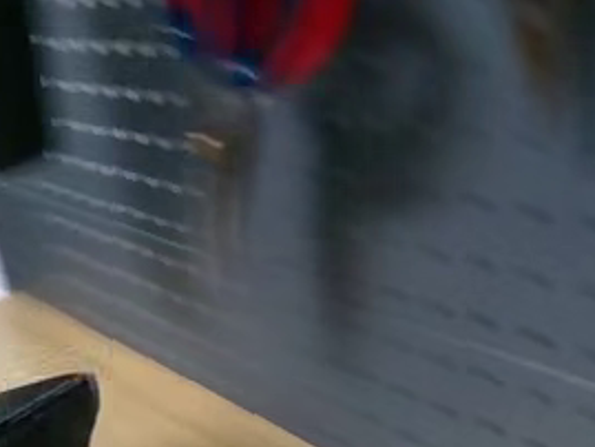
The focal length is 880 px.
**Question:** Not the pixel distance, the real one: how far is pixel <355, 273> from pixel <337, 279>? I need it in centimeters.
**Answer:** 1.5 cm

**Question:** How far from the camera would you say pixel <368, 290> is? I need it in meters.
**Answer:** 0.395 m

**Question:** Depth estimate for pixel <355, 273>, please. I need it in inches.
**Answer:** 15.6 in

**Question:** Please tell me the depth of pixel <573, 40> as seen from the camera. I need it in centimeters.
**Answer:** 26.8 cm

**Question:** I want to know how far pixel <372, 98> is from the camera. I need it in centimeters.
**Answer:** 34.2 cm

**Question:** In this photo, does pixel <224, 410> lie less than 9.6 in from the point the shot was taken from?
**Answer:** nope

